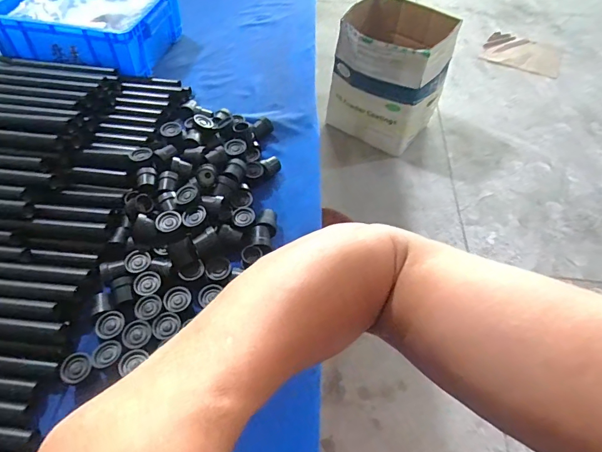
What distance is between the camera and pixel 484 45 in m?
1.922

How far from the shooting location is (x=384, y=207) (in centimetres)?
153.4

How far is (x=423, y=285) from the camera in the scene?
0.240 meters

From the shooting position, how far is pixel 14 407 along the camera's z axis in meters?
0.446

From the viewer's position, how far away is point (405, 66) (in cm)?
135.6

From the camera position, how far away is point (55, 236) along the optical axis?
0.559m

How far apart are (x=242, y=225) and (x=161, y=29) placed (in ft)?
1.769

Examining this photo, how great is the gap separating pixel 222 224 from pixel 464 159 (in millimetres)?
1353

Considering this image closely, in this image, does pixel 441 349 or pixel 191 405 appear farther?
pixel 441 349

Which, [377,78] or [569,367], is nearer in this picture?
[569,367]

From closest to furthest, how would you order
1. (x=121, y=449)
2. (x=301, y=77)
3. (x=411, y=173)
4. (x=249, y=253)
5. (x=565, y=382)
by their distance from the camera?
(x=121, y=449) < (x=565, y=382) < (x=249, y=253) < (x=301, y=77) < (x=411, y=173)

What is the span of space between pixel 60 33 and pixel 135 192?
0.416 meters

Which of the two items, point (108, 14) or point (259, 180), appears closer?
point (259, 180)

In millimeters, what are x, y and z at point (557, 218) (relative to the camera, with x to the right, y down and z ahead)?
(954, -32, 1547)

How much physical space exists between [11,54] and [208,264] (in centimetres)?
69.2

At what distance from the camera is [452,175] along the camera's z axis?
1.619 meters

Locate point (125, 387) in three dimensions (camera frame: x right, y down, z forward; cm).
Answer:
(-7.0, 6.4, 15.7)

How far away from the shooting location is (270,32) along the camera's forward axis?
37.84 inches

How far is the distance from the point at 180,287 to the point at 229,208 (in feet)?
0.475

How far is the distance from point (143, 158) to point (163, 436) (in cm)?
55.2

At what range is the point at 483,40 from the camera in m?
1.931

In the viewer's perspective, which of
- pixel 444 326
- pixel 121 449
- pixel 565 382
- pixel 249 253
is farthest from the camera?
pixel 249 253

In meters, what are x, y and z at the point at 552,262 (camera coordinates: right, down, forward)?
(0.879, 0.126, 1.462)
